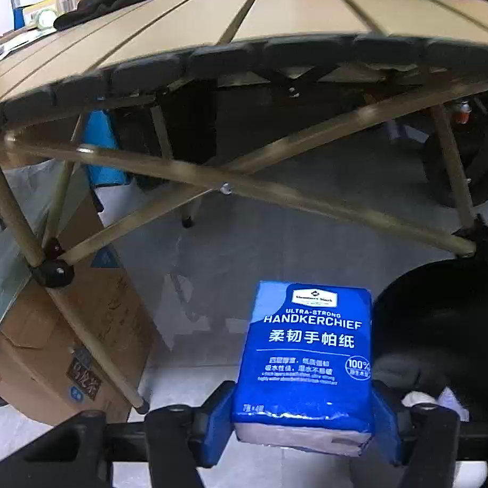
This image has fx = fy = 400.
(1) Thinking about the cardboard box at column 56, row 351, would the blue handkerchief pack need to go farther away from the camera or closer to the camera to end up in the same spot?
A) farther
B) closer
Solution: A
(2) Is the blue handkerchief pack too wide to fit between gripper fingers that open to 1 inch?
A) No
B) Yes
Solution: B
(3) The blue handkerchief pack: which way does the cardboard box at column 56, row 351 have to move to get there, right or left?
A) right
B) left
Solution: A
